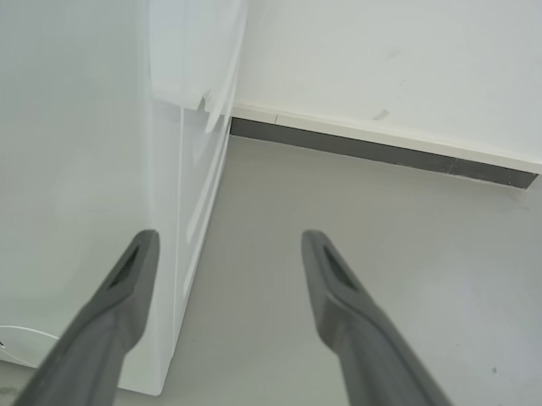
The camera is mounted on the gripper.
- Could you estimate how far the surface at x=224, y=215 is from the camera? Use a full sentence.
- From where the picture was taken, the surface at x=224, y=215 is about 64 cm away.
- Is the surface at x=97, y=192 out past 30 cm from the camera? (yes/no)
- no
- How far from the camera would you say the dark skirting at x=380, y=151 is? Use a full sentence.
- The scene depth at the dark skirting at x=380, y=151 is 84 cm.
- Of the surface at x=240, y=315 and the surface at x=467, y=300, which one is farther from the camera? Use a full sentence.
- Of the pair the surface at x=467, y=300 and the surface at x=240, y=315, the one farther out is the surface at x=467, y=300.
